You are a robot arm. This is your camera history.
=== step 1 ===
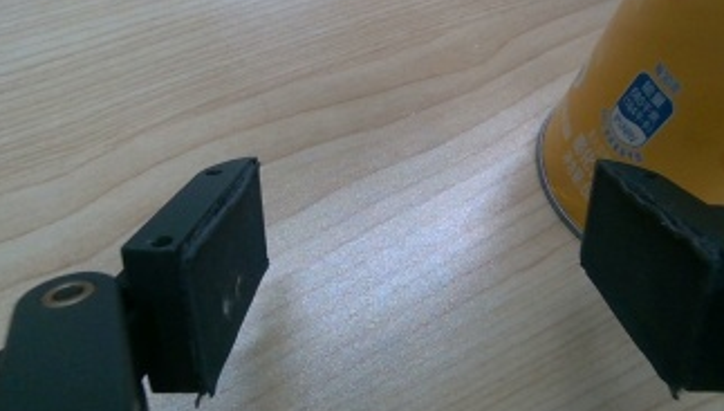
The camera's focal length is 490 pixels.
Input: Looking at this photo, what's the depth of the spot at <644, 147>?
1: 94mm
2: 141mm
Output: 1
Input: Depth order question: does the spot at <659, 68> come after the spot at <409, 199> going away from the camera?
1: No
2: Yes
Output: 1
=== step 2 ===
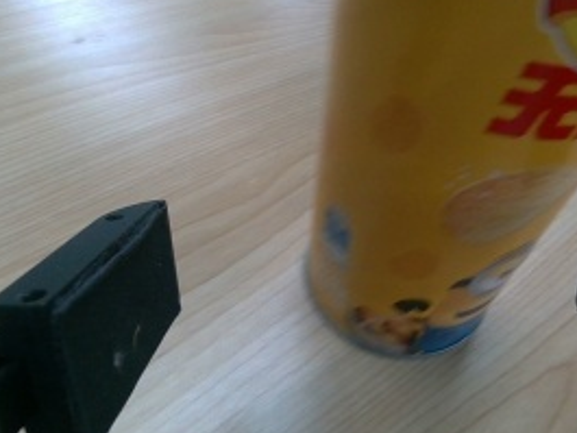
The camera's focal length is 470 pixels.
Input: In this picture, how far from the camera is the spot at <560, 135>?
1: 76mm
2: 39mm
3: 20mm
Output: 1
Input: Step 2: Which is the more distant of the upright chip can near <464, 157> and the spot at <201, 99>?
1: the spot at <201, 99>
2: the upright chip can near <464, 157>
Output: 1
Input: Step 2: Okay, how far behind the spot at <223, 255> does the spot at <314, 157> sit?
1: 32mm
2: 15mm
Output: 1
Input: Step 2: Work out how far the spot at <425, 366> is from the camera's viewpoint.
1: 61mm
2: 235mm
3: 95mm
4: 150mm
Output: 4
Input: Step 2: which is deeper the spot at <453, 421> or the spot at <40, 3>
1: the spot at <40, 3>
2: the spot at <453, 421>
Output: 1
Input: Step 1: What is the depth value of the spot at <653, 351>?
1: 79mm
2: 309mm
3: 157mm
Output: 1
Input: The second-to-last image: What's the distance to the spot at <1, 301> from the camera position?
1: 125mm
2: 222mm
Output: 1
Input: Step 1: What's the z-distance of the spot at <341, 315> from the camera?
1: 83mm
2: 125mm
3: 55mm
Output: 2
